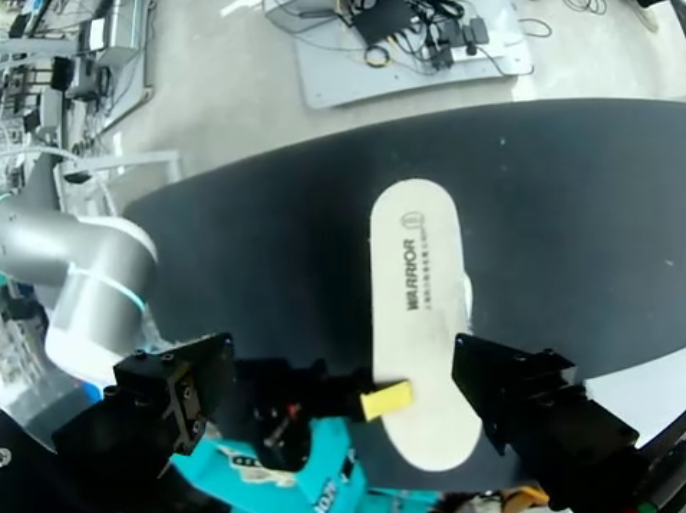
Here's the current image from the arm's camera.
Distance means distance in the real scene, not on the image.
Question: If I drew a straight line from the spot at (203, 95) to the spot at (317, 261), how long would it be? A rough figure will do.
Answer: About 128 centimetres, straight-line.

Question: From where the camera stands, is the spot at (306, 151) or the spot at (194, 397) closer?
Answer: The closer one is the spot at (194, 397).

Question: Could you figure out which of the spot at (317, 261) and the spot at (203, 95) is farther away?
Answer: It's the spot at (203, 95).

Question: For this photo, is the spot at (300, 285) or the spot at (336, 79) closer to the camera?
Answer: The spot at (300, 285), by the look of it.

